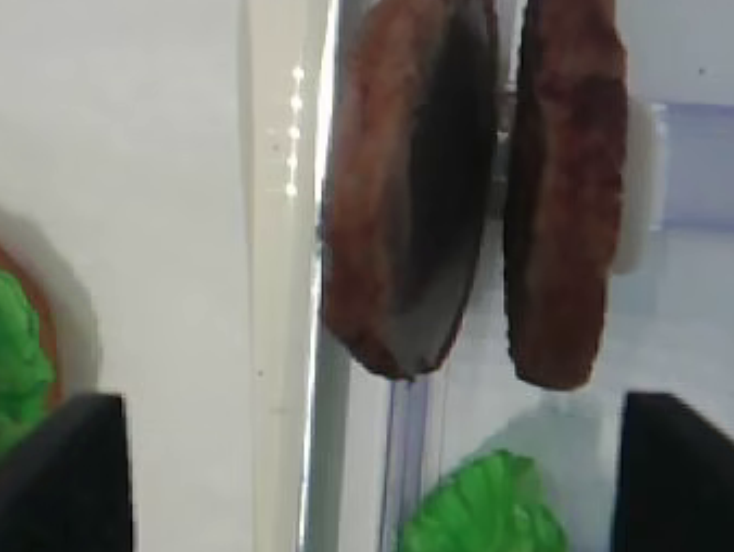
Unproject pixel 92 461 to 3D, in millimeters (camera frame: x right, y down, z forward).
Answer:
(-27, 18, 107)

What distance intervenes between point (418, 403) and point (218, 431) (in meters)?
0.056

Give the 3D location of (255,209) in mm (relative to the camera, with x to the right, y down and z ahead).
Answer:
(-30, -18, 286)

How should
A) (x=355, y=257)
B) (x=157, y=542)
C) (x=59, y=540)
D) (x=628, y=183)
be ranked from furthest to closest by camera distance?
(x=157, y=542)
(x=628, y=183)
(x=355, y=257)
(x=59, y=540)

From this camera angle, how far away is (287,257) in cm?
28.8

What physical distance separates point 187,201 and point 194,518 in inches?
3.55

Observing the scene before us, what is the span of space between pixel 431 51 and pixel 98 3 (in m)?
0.117

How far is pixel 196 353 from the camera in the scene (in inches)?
11.58

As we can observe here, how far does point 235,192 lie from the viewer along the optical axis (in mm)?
285

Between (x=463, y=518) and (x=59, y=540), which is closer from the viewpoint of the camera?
(x=59, y=540)

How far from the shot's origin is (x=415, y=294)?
0.215 metres

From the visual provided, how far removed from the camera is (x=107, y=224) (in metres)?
0.289

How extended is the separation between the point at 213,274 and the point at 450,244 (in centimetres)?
8.0

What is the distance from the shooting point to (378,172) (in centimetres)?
19.4

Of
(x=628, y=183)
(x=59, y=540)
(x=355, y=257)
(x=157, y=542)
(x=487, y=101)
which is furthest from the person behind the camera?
(x=157, y=542)

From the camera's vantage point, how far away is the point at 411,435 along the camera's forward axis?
297 millimetres

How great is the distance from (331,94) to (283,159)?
22 mm

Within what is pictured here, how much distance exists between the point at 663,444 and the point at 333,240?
104 mm

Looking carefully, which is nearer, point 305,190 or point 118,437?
point 118,437

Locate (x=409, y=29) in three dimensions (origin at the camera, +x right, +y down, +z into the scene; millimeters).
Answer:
(8, -47, 200)

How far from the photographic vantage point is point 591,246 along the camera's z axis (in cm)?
18.8

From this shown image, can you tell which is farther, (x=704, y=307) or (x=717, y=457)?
(x=704, y=307)

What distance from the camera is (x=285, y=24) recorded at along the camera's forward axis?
10.89 inches
